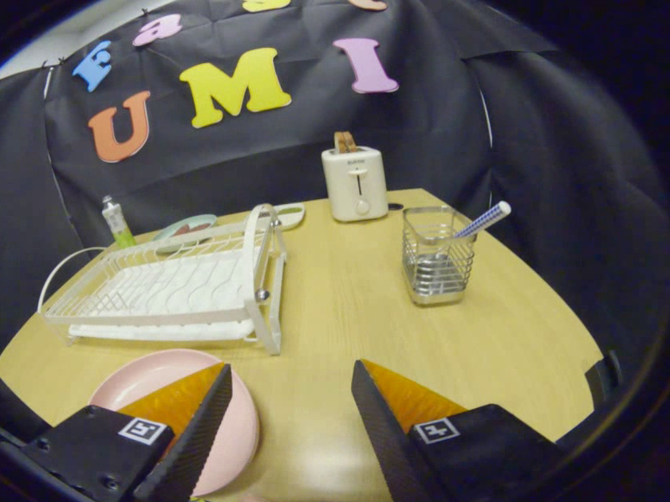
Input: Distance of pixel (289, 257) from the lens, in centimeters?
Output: Pixel (289, 257) appears at a camera distance of 44.4 centimeters.
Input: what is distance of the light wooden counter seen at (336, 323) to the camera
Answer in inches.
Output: The depth of the light wooden counter seen at (336, 323) is 10.9 inches.
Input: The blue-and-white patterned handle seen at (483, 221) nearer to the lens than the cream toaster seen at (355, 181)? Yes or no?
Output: Yes.
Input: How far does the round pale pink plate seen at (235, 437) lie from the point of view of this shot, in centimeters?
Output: The round pale pink plate seen at (235, 437) has a depth from the camera of 13.6 centimeters.
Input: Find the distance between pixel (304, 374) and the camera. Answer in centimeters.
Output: The distance from the camera to pixel (304, 374) is 21.1 centimeters.
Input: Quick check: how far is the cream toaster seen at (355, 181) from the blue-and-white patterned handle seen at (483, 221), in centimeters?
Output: The cream toaster seen at (355, 181) and the blue-and-white patterned handle seen at (483, 221) sit about 32.5 centimeters from each other.
